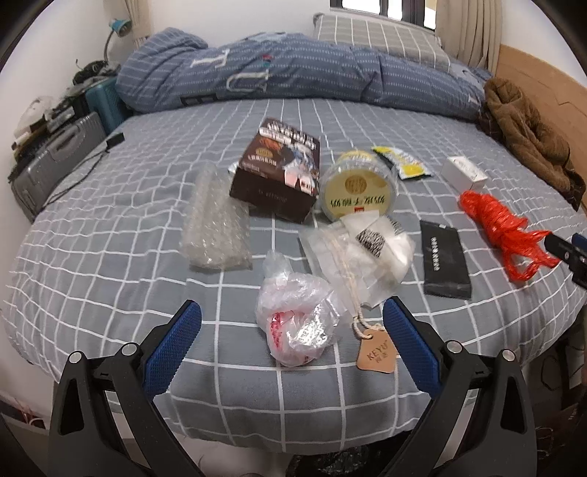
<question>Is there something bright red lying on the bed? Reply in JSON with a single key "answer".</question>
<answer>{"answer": "yes"}</answer>
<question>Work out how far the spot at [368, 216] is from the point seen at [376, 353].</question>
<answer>13.2 centimetres</answer>
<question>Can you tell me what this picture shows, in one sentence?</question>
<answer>Various bags, packets and containers are spread out on a bed, with parts of a black and blue gripper visible at the edges.</answer>
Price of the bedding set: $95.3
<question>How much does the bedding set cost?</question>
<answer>The bedding set costs $95.3.</answer>
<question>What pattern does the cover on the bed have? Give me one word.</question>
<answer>Checked</answer>
